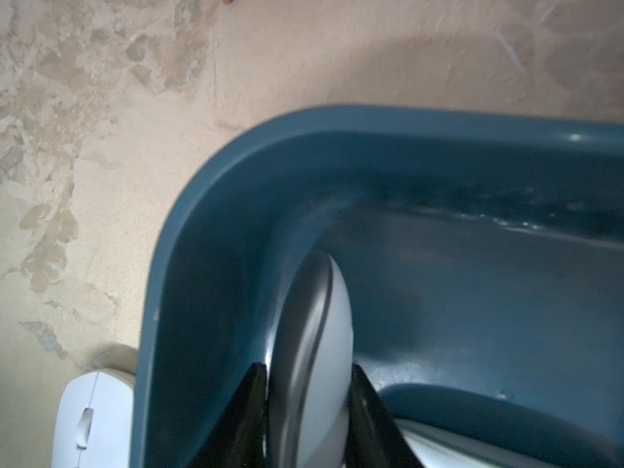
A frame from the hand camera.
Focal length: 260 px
checking depth order, pixel (529,25) or the grey mouse near (311,308) nearer the camera?
The grey mouse near (311,308)
checking depth order, pixel (489,46) or pixel (49,62) nearer the camera?
Pixel (489,46)
checking depth order, pixel (465,55) or pixel (32,372) nearer the camera?
Pixel (465,55)
how far is the grey mouse near (311,308) from pixel (465,55) in real life
In cm, please.
11.5 centimetres
Say the depth of pixel (598,435). In cm, please.
10.8 centimetres
Camera-to-pixel (596,360) range (cm)?
10.6 centimetres
Based on this photo, what's the distance between pixel (32,372) and pixel (529,25) (cm)?
32.7 centimetres
